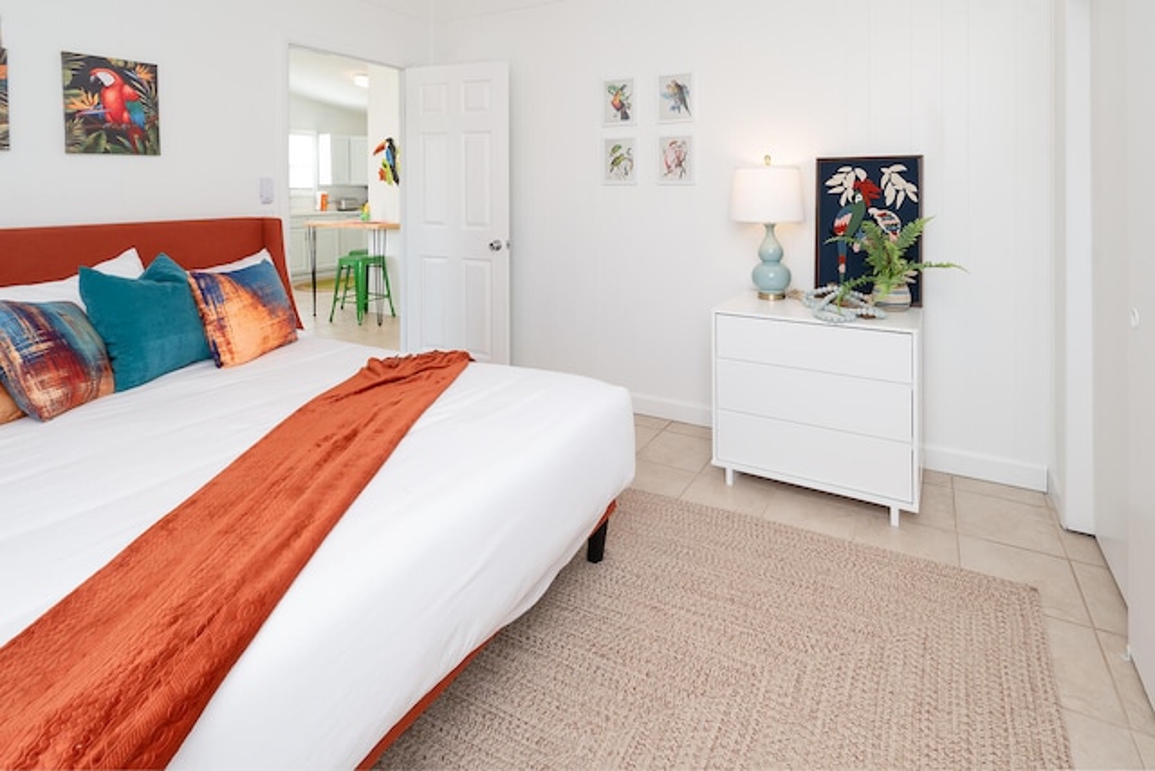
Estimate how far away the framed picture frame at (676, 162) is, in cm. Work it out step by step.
Endpoints: (676, 135), (676, 184)
True size ≈ 26.2 cm
Size in the image = 184 − 135 = 49 px
Focal length ≈ 690 px
Depth = focal length × true size / size in the image = 690 × 26.2 / 49 = 368.9 cm
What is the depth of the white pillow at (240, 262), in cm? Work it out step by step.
Endpoints: (197, 269), (271, 256)
True size ≈ 33.3 cm
Size in the image = √((271 − 197)² + (269 − 256)²) = 75 px
Depth = focal length × true size / size in the image = 690 × 33.3 / 75 = 306.4 cm
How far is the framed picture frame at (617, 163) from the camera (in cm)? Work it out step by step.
Endpoints: (619, 138), (619, 184)
True size ≈ 26.2 cm
Size in the image = 184 − 138 = 46 px
Depth = focal length × true size / size in the image = 690 × 26.2 / 46 = 393.0 cm
